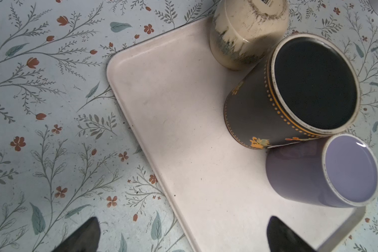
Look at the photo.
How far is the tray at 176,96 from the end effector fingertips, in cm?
around 19.0 centimeters
